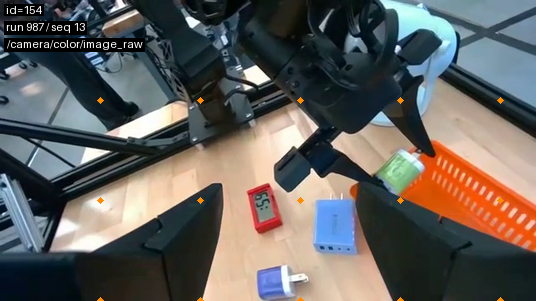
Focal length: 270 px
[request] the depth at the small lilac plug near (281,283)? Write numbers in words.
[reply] twenty-eight centimetres
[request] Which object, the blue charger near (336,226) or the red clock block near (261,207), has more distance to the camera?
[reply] the red clock block
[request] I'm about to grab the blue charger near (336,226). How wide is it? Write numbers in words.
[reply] four centimetres
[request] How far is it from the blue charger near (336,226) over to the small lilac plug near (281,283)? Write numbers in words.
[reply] eight centimetres
